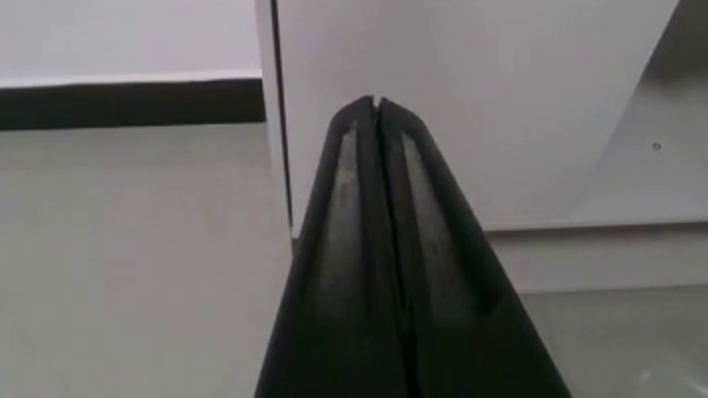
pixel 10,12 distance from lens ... 488mm
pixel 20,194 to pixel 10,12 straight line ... 155mm
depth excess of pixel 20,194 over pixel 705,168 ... 87mm
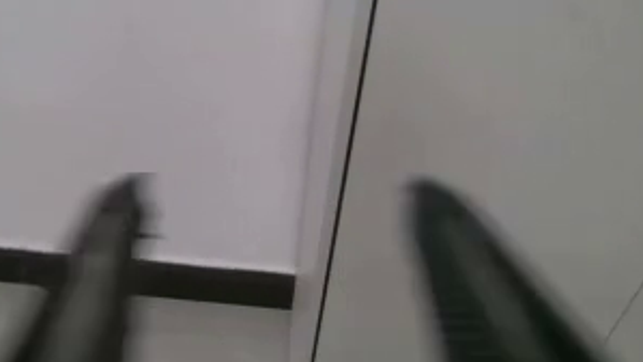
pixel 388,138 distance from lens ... 358mm
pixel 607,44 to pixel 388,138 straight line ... 104mm
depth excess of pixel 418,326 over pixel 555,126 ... 104mm
